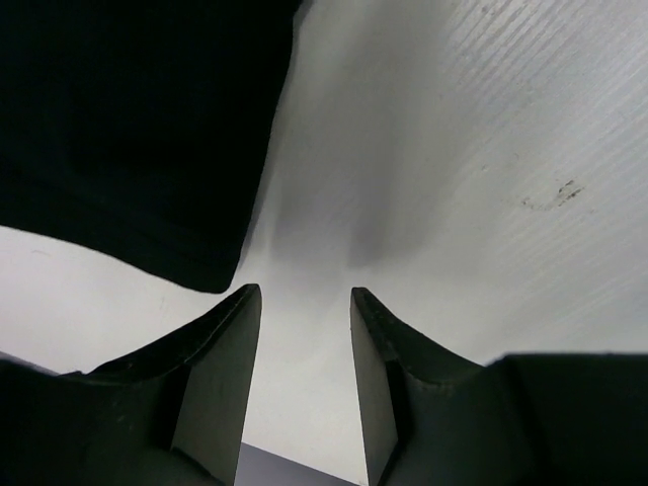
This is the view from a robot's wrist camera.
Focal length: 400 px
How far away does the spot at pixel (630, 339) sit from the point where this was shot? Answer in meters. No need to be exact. 0.16 meters.
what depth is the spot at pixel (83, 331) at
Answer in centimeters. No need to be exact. 23 centimeters.
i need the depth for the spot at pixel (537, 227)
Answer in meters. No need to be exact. 0.13 meters.
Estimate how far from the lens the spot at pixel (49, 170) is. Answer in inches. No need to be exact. 6 inches.
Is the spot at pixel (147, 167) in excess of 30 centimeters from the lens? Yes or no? No.
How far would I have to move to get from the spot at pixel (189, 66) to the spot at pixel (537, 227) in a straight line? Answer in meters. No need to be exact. 0.12 meters.
